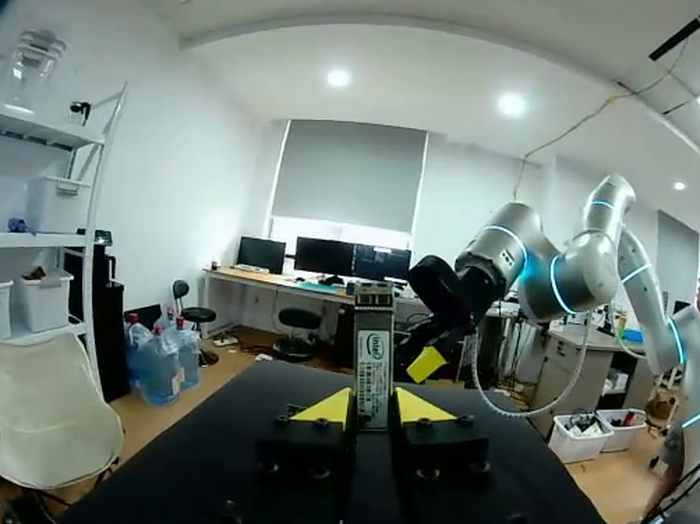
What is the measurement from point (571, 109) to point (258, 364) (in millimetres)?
2634

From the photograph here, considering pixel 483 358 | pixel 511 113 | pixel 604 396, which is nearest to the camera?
pixel 604 396

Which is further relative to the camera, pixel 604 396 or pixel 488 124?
pixel 488 124

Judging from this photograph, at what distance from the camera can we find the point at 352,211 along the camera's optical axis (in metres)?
3.179

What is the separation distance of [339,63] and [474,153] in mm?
1803

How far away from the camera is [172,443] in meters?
0.323

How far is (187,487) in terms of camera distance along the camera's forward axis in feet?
0.815

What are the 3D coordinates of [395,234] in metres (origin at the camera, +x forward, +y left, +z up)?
(3.115, -0.483, 0.294)

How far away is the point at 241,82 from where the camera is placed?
2369 millimetres

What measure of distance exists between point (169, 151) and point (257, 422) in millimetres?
2414

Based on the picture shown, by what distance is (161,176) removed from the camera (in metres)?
1.991

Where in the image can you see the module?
(374, 356)

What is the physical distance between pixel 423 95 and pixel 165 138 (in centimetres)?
221.5

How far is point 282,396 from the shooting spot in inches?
22.17

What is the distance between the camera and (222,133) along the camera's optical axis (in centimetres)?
263.3

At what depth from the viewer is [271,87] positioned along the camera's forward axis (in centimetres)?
245.8

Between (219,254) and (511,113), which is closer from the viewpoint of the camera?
(511,113)

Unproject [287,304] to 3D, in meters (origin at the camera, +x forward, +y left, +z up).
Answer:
(3.240, 0.704, -0.473)
